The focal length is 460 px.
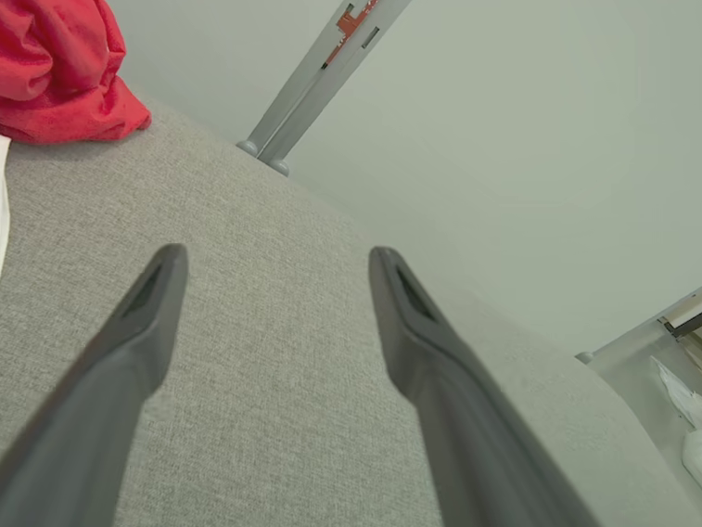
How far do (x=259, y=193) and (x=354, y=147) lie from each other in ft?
1.467

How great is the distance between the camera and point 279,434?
0.230 metres

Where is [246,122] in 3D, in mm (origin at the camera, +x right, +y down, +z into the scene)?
(-173, -239, 727)

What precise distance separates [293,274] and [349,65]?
0.489 m

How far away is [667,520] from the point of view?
1.679 feet

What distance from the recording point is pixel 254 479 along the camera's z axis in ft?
0.675

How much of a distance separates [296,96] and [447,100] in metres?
0.246

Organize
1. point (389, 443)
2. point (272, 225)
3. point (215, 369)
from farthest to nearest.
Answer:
point (272, 225), point (389, 443), point (215, 369)

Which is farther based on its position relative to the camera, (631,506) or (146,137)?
(631,506)

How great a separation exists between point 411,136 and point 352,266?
46.4cm

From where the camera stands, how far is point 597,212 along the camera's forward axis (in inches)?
37.90

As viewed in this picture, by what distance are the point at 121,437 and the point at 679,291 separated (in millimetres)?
1337

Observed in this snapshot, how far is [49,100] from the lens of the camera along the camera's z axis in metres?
0.219

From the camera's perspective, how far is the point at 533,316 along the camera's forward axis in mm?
1156

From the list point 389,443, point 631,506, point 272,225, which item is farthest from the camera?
point 631,506

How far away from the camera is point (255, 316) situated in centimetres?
26.9

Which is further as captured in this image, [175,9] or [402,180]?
[402,180]

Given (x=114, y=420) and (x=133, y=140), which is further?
(x=133, y=140)

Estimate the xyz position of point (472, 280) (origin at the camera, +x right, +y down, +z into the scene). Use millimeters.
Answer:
(258, 34, 1044)

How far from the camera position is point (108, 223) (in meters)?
0.234

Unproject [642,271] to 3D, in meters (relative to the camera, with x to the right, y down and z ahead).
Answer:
(0.625, 0.014, 1.097)

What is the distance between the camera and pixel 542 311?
114.8 centimetres

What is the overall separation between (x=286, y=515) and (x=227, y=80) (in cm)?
64.1
